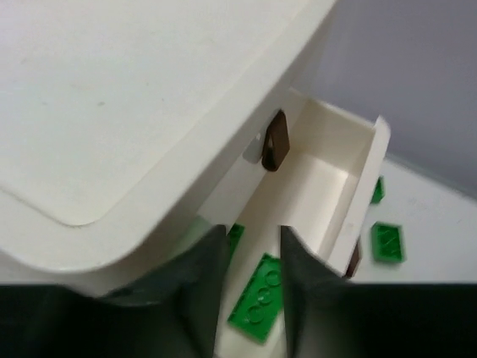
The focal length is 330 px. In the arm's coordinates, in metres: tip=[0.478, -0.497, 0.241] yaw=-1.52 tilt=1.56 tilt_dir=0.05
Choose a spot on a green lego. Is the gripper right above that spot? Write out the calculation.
Green lego: pixel (265, 299)
Going straight down, the gripper lands at: (232, 320)
Offset right in the picture ≈ 0.024 m
Offset up in the picture ≈ 0.017 m
Picture right, in the arm's axes = (cos(yaw), sin(yaw)) = (cos(-1.52), sin(-1.52)) = (0.051, -0.999)
Picture up, in the arm's axes = (-sin(yaw), cos(yaw)) = (0.999, 0.051)
Move = offset right × picture right + offset up × picture up = 0.024 × (0.051, -0.999) + 0.017 × (0.999, 0.051) = (0.018, -0.023) m
Target = tip + move = (0.478, -0.497) + (0.018, -0.023) = (0.496, -0.520) m
Distance to move = √(0.018² + (-0.023)²) = 0.029 m
Lined up (within 0.02 m)? 0.029 ≥ 0.02, so no
